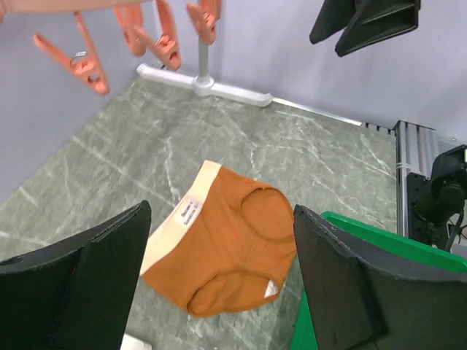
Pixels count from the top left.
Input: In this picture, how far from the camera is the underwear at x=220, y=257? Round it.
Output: Looks like 48 cm.
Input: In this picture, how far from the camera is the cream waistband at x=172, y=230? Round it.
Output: Looks like 49 cm.
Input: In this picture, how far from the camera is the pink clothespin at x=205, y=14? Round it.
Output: Looks like 26 cm.
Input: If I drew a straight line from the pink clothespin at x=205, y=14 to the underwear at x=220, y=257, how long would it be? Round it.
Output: Looks like 36 cm.
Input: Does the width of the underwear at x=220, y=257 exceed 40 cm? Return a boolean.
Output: false
